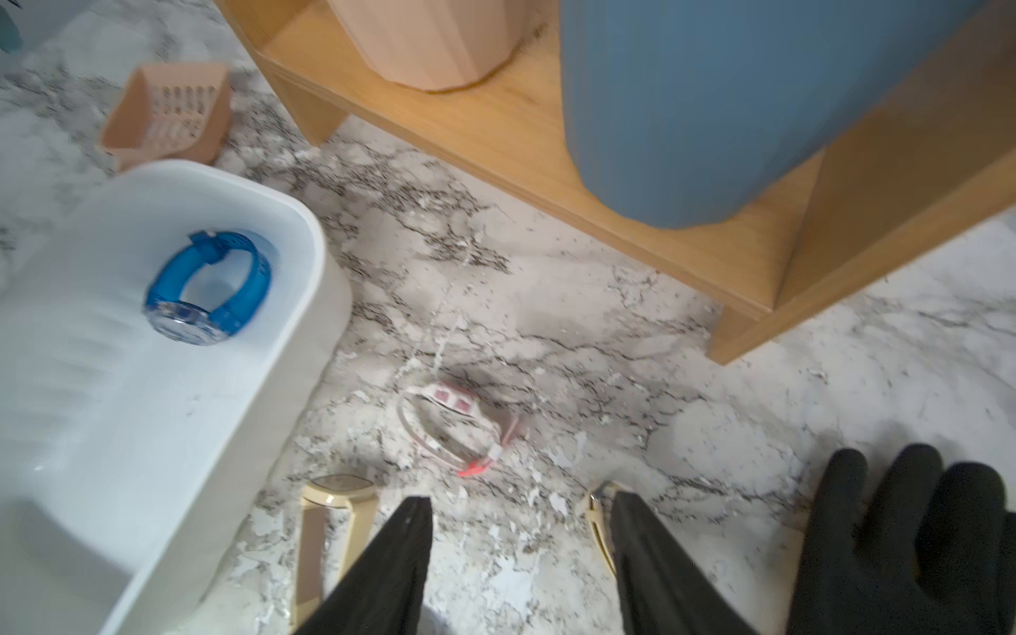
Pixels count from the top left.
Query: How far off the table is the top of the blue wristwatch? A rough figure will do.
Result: It reaches 39 mm.
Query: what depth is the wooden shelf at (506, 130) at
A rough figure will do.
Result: Roughly 207 mm.
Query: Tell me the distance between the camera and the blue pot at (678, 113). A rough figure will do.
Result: Somewhere near 121 mm.
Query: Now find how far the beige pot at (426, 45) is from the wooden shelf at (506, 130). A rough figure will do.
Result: Approximately 55 mm.
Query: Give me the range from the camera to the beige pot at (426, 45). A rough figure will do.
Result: That's 179 mm.
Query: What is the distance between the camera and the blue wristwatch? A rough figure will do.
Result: Approximately 214 mm.
